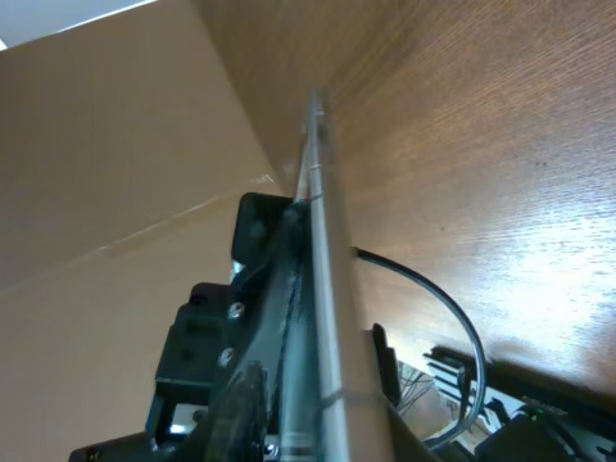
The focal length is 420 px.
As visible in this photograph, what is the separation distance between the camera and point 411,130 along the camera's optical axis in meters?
0.386

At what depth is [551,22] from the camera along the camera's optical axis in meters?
0.230

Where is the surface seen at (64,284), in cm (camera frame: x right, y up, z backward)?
(-44.9, -9.8, -76.4)

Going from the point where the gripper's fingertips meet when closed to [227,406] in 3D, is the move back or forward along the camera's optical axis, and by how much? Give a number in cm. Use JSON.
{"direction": "back", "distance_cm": 2.5}

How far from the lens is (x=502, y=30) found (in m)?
0.258

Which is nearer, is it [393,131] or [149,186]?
[393,131]

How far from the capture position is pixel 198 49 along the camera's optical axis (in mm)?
843

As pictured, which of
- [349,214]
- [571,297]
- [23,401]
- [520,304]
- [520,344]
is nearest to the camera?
[571,297]

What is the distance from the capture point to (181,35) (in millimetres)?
836

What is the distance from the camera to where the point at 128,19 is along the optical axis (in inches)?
32.02

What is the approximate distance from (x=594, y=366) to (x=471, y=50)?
25.1cm

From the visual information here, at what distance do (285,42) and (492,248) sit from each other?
37.2 centimetres

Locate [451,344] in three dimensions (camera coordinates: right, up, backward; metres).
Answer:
(0.173, -0.138, -0.504)

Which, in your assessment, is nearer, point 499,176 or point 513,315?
point 499,176

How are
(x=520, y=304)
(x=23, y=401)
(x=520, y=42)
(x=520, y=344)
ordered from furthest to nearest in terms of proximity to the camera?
(x=23, y=401), (x=520, y=344), (x=520, y=304), (x=520, y=42)

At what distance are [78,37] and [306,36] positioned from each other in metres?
0.549

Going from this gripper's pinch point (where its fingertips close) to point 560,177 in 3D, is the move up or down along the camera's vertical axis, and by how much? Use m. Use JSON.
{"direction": "up", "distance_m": 0.069}

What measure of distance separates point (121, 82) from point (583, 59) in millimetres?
799

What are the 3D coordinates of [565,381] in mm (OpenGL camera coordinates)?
(219, -128, -351)

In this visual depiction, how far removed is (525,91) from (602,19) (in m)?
0.060

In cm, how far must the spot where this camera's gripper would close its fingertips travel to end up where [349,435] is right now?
3.2

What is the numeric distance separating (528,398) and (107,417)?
2.382 feet

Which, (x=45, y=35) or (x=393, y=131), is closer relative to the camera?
(x=393, y=131)

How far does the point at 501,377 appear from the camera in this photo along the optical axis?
1.394 feet

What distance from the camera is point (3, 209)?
2.433 feet

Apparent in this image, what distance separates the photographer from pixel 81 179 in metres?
0.779

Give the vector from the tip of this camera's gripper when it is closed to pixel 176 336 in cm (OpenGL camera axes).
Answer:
(-5.8, -1.3, -9.1)
